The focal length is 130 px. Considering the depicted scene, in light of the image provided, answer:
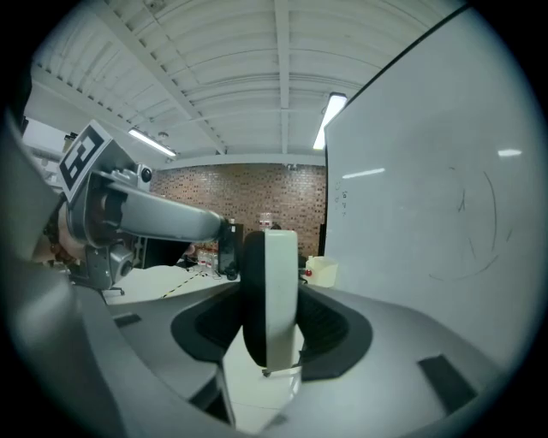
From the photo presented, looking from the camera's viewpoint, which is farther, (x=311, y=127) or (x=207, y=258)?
(x=207, y=258)

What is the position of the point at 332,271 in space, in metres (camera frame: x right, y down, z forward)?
(0.251, 0.229, 0.493)

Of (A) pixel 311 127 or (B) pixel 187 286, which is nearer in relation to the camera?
(B) pixel 187 286

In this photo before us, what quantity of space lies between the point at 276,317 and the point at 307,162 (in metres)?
3.115

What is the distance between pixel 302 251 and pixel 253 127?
2.747m

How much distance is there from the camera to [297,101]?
154.0 centimetres

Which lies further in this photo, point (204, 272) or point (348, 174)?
point (204, 272)

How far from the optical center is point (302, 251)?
2.697 meters

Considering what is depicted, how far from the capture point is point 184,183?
3002mm

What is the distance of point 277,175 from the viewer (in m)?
2.826

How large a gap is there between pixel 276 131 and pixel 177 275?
343.5 cm

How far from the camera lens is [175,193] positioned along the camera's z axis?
3.014m

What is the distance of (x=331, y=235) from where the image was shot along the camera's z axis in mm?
569

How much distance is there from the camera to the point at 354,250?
0.430 meters

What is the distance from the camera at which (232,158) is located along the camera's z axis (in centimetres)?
290.2

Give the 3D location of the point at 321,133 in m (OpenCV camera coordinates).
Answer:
(0.736, -1.283, 1.693)

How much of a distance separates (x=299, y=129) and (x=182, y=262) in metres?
3.801

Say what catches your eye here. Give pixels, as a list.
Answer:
- eraser [270, 296]
